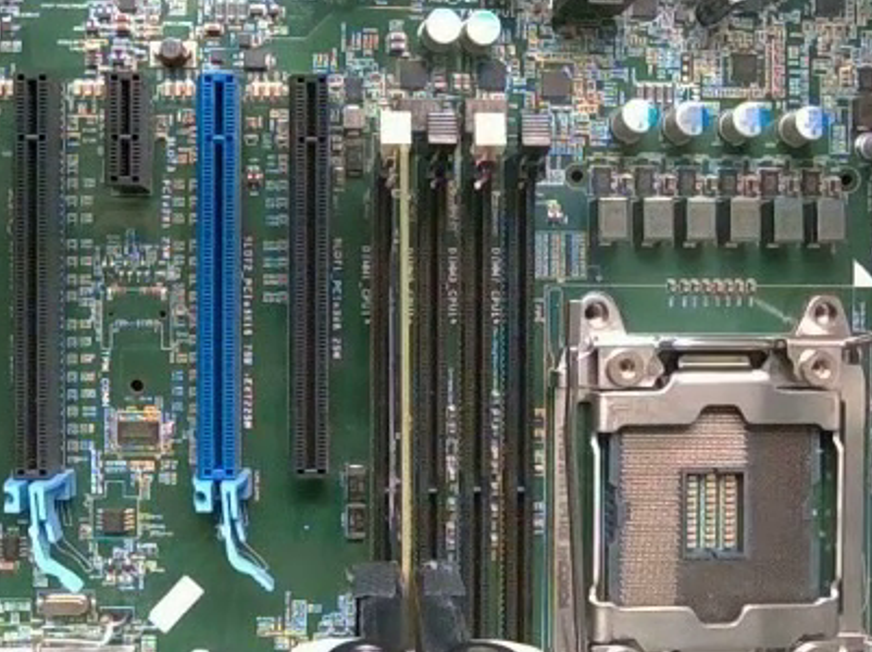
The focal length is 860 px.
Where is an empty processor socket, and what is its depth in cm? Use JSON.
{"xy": [723, 507], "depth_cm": 20.1}
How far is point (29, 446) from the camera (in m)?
0.192
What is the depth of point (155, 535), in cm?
19.8
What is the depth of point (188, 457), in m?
0.199
